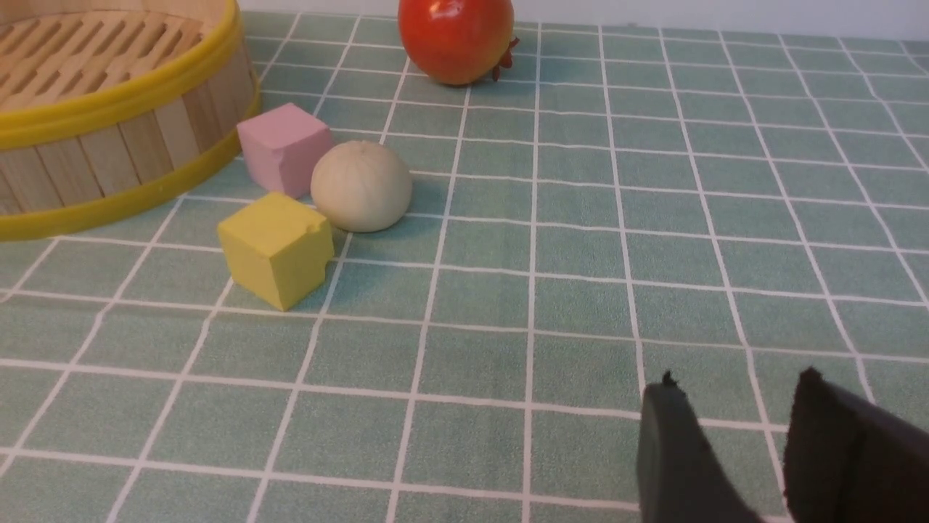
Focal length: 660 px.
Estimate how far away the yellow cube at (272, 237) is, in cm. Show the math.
Actual size ~ 4.9 cm
Edge pixels: (251, 203), (307, 294)
Apparent size = sqrt((307 - 251)**2 + (294 - 203)**2) = 107 px
Distance from the camera = focal length * actual size / apparent size = 660 * 4.9 / 107 = 30.2 cm
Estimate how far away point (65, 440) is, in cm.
25.7
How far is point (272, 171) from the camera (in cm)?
35.9
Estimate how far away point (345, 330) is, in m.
0.302
